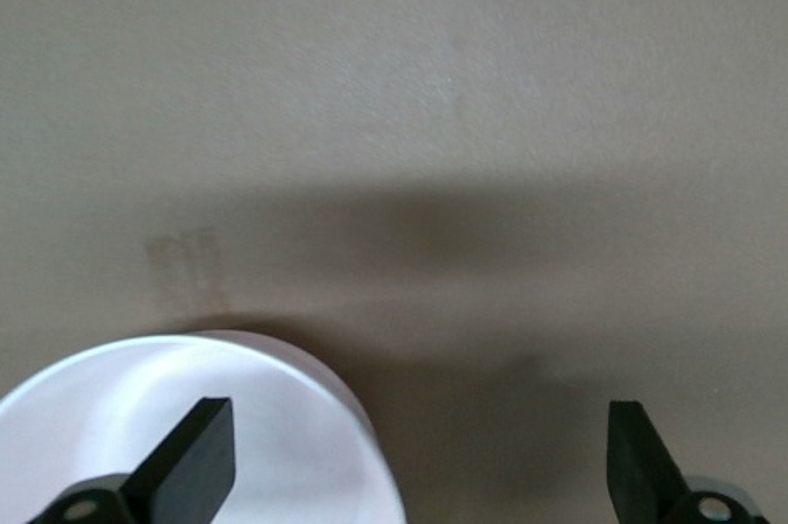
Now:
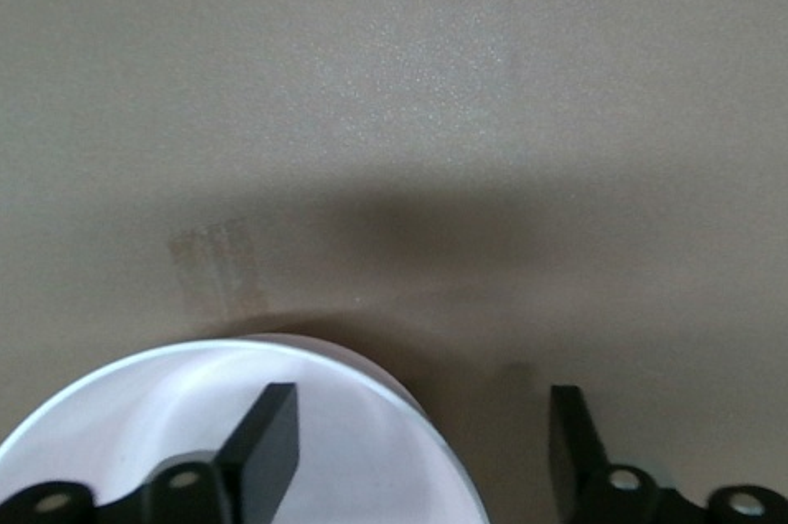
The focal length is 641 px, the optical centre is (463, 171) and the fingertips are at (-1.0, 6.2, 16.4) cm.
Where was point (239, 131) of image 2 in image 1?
[213, 150]
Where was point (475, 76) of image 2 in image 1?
[424, 112]
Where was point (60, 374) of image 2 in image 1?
[42, 356]
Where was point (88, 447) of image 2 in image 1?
[62, 424]
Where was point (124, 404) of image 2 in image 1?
[95, 387]
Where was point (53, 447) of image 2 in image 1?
[31, 422]
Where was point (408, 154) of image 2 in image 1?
[361, 177]
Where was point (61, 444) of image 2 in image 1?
[38, 419]
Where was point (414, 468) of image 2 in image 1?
[350, 456]
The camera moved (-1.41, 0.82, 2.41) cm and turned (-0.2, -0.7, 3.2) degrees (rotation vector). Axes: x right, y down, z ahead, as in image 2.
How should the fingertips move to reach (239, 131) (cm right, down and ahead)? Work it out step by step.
In image 1: (213, 150)
Lens distortion: small
Without the rotation = (213, 150) rotated by (0.2, 0.7, -3.2) degrees = (221, 162)
Disparity in y = 162 − 131 = 31 px
Pixels from centre = 162 − 171 = -9 px
Depth = (focal length × move down − pixels from centre × move ahead) / disparity = (641 × 0.82 − (-9) × 2.41) / 31 = (525.62 − (-21.69)) / 31 = 547.31 / 31 = 17.7 cm
Right of the camera = (x − centre x) × depth / focal length = (239 − 463) × 17.7 / 641 = -6.2 cm
Down from the camera = (y − centre y) × depth / focal length = (131 − 171) × 17.7 / 641 = -1.1 cm
From the fingertips = (right, down, depth) − fingertips = (-6.2, -1.1, 17.7) − (-1.0, 6.2, 16.4) = (-5.2, -7.3, 1.3) cm
Between the fingers? no
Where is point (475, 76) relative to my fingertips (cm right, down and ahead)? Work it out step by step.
In image 1: (424, 112)
Lens distortion: small
Without the rotation = (424, 112) rotated by (0.2, 0.7, -3.2) degrees = (429, 112)
Disparity in x = 429 − 475 = -46 px
Pixels from centre = 429 − 463 = -34 px
Depth = (focal length × move right − pixels from centre × move ahead) / disparity = (641 × (-1.41) − (-34) × 2.41) / (-46) = (-903.81 − (-81.94)) / (-46) = -821.87 / (-46) = 17.9 cm
Right of the camera = (x − centre x) × depth / focal length = (475 − 463) × 17.9 / 641 = 0.3 cm
Down from the camera = (y − centre y) × depth / focal length = (76 − 171) × 17.9 / 641 = -2.7 cm
From the fingertips = (right, down, depth) − fingertips = (0.3, -2.7, 17.9) − (-1.0, 6.2, 16.4) = (1.3, -8.9, 1.5) cm
Between the fingers? no
